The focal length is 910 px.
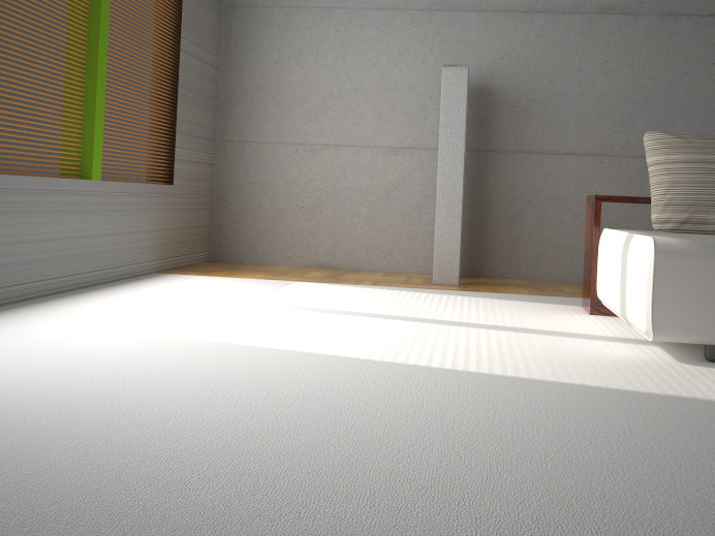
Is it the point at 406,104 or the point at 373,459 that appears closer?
the point at 373,459

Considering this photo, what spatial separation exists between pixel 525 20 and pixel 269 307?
401 cm

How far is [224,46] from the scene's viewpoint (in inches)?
318

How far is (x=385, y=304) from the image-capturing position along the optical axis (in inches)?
218

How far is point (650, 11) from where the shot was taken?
24.9ft

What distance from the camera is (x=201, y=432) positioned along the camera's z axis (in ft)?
8.00

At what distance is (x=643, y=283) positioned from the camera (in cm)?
395

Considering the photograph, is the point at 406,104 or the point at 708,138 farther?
the point at 406,104

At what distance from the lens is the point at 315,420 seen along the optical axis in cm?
261

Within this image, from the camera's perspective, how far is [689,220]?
5048mm

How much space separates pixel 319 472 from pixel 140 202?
182 inches

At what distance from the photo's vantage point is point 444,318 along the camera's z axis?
16.4 feet

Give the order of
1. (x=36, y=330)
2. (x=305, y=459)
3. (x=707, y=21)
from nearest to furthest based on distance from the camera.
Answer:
(x=305, y=459)
(x=36, y=330)
(x=707, y=21)

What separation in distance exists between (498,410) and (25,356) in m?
1.71

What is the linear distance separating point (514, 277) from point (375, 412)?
5325 mm

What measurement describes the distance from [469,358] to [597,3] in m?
4.96

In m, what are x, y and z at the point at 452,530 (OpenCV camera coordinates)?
(0.18, 0.50, 1.81)

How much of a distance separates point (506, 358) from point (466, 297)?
234 centimetres

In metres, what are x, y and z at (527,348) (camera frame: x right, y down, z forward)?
(0.75, 0.35, 4.09)

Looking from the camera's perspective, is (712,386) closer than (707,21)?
Yes

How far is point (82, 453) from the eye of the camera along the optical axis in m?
2.19

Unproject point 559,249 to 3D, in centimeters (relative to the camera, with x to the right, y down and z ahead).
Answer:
(173, -16, 783)

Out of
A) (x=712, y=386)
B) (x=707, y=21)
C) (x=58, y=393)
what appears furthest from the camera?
(x=707, y=21)
